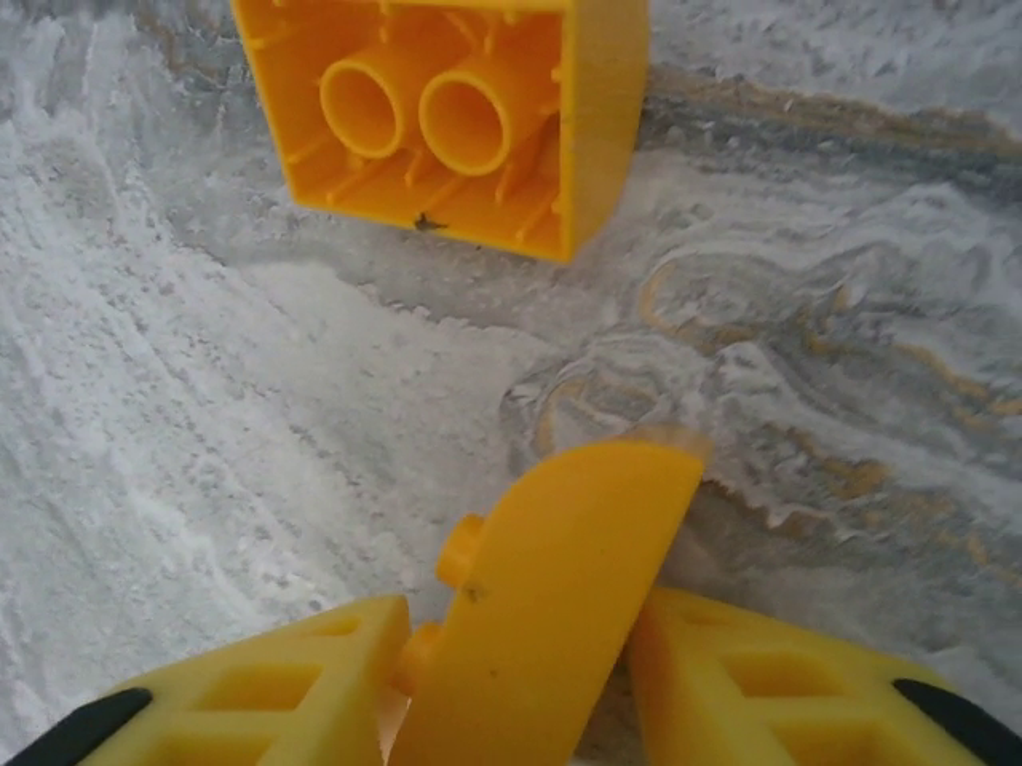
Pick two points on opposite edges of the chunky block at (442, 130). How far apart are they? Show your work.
Real size ~ 5.3 cm
Endpoints: (272, 130), (634, 130)
Size in pixels = 634 - 272 = 362 px
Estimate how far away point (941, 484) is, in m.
0.082
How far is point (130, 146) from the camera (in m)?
0.134
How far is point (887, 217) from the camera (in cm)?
8.4
